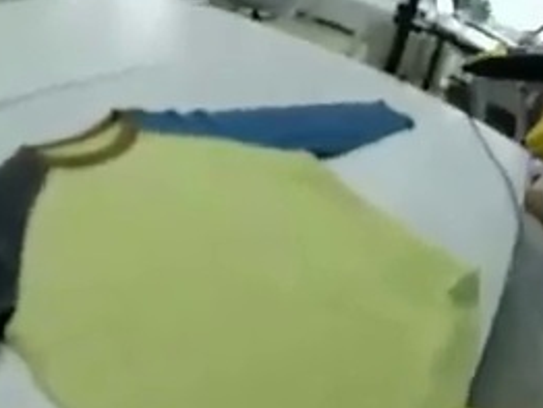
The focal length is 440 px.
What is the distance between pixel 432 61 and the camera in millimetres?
1919

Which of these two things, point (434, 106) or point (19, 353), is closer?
point (19, 353)

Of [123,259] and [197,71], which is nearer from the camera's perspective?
[123,259]

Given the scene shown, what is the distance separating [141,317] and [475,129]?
29.23 inches

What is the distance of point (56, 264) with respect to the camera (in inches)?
11.00

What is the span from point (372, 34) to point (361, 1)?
19.9cm

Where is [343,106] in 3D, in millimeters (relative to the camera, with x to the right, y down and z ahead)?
(113, -150, 666)

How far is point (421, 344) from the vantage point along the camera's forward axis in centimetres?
30.4

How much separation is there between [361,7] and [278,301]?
238.0 centimetres

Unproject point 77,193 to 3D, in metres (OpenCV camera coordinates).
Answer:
(-0.163, -0.010, 0.348)

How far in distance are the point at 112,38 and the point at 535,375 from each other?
0.80 meters

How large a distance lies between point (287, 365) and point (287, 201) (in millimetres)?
179

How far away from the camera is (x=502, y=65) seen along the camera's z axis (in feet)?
1.17

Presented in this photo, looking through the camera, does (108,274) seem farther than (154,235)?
No

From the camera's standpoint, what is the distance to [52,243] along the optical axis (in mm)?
295

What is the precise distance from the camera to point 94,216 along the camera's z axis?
33.0 cm

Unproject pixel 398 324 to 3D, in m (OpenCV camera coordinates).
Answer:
(0.099, 0.088, 0.316)

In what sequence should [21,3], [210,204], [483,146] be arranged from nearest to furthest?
[210,204] → [483,146] → [21,3]

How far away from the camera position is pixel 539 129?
0.26 m

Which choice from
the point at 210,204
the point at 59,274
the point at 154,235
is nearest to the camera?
the point at 59,274

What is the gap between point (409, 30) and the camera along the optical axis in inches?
40.37

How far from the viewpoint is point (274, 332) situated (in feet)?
0.93

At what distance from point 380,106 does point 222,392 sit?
586 mm
